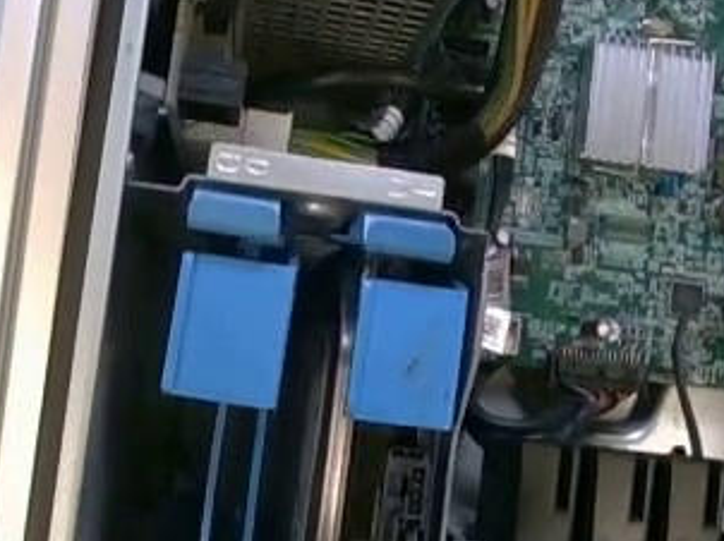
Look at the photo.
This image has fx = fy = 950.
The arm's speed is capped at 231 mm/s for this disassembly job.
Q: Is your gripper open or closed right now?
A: I can't see my gripper here
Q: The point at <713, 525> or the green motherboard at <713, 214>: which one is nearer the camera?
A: The point at <713, 525>.
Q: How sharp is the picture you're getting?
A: It is somewhat soft and blurry, with fine details on the circuit board hard to make out.
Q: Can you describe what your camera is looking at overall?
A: The view is of the inside of an open computer case, with a green circuit board on the right carrying a silver finned heatsink. On the left, two bright blue plastic pieces sit in a dark bay below a light grey bar. Bundled cables run along the top and across the lower right.
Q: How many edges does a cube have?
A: Twelve edges
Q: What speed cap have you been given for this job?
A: My arm's speed is capped at 231 mm/s.
